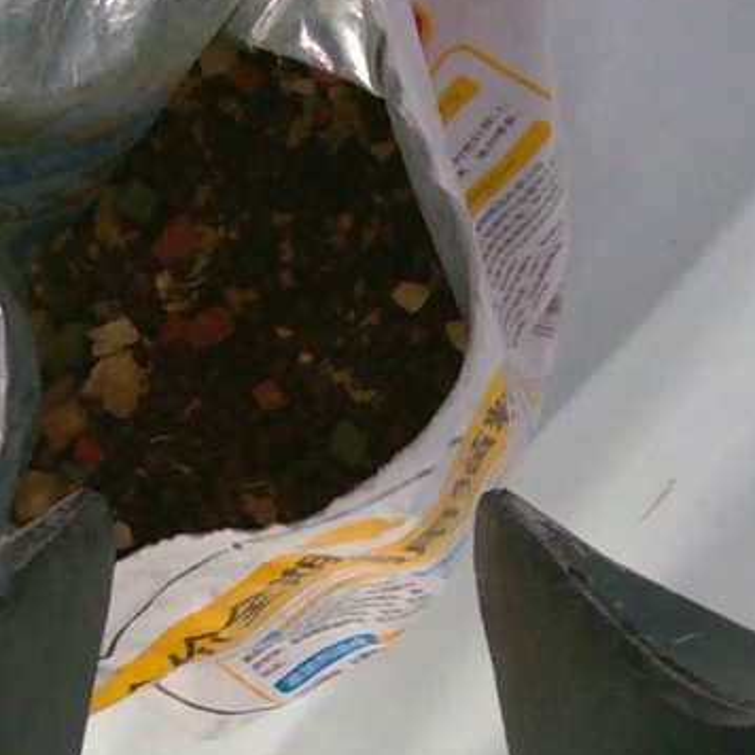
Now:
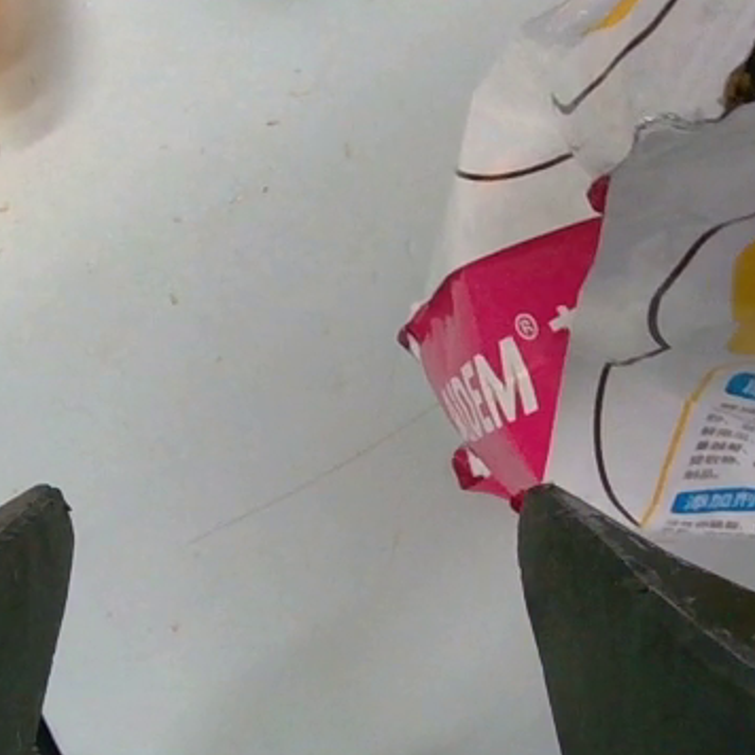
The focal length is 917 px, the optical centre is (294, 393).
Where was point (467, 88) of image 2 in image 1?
hidden
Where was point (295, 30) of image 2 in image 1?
out of view
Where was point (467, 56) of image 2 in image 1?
hidden
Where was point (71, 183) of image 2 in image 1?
out of view
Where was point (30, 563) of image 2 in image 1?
on the gripper
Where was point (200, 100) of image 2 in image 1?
out of view
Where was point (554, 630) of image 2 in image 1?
on the gripper
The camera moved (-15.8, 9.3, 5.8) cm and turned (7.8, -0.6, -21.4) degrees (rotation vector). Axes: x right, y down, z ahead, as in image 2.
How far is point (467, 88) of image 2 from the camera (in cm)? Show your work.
Same point in image 1: hidden, so can't triangulate
Depth ≈ 41.7 cm
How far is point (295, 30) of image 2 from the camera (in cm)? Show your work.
Same point in image 1: out of view, so can't triangulate
Depth ≈ 42.9 cm
